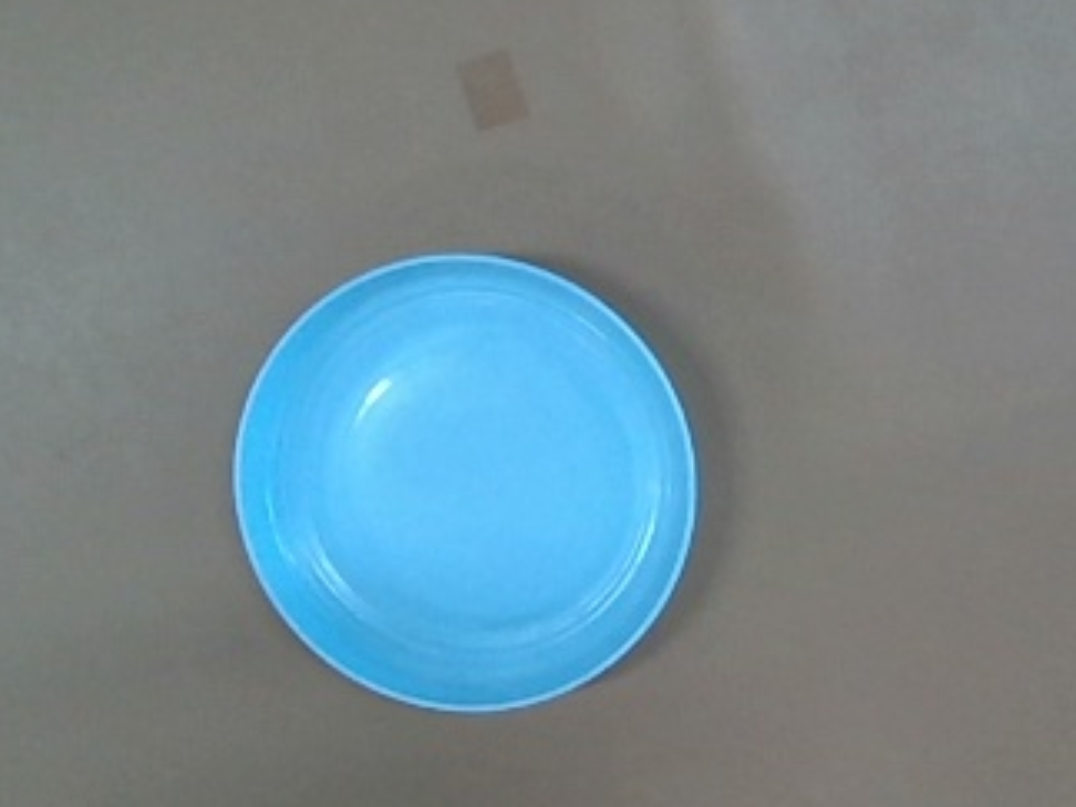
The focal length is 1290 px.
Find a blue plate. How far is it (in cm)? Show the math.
Location: (473, 483)
Endpoints: (234, 484), (699, 484)
Apparent size = 699 − 234 = 465 px
True size ≈ 19.8 cm
Depth = focal length × true size / apparent size = 1290 × 19.8 / 465 = 54.9 cm
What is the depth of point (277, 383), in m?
0.55
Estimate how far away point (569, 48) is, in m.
0.55
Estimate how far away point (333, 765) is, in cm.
59.3
